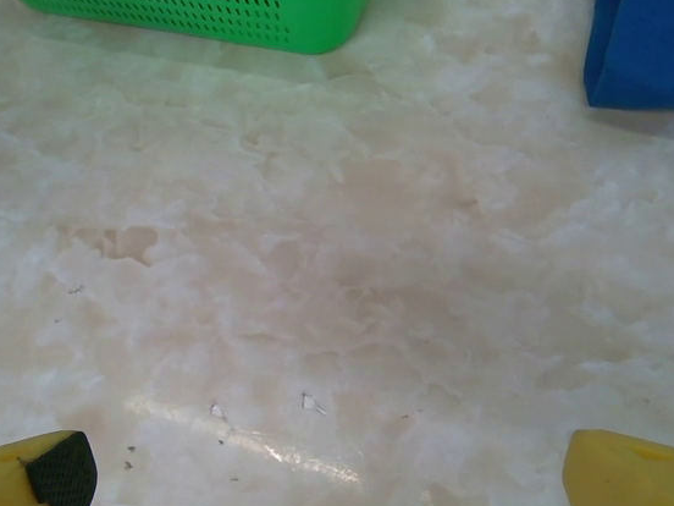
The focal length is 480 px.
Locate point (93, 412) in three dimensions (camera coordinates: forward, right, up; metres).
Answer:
(0.267, -0.140, -0.091)

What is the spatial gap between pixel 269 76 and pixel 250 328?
196mm

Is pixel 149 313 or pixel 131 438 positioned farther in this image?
pixel 149 313

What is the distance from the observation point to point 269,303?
0.29m

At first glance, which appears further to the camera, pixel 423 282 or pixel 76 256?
pixel 76 256

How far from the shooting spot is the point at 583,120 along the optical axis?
32.1 centimetres

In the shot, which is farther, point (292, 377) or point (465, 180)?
point (465, 180)

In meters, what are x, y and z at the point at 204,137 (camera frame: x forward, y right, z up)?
(0.346, -0.095, 0.083)

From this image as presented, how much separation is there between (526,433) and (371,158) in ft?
0.62

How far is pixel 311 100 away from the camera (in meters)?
0.35

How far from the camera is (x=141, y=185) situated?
333 millimetres

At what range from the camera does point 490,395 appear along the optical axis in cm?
25.1

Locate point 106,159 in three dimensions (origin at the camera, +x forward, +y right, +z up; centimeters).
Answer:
(34.6, -16.7, 6.8)

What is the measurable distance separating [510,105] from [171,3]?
0.25m

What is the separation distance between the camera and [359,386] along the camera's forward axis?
0.852 feet

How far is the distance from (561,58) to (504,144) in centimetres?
8.6

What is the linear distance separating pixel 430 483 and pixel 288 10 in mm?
297

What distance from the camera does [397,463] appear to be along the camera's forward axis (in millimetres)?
241

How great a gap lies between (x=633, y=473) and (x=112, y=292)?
29.3cm

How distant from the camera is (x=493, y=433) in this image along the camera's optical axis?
9.58 inches

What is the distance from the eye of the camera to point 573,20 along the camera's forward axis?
1.177 feet
